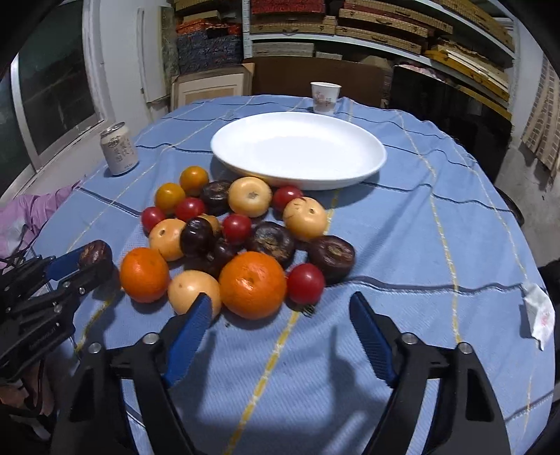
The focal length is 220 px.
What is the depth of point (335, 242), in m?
0.178
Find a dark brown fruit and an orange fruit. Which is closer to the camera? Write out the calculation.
Dark brown fruit: pixel (331, 253), depth ≈ 17.1 cm
Orange fruit: pixel (251, 280), depth ≈ 13.3 cm
Compare the depths: 13.3 < 17.1
Closer to the camera: orange fruit
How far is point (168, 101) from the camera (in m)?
1.256
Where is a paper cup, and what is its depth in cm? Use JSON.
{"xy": [325, 93], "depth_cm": 42.9}
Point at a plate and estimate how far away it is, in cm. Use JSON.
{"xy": [306, 151], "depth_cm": 31.4}
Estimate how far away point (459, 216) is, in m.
0.228
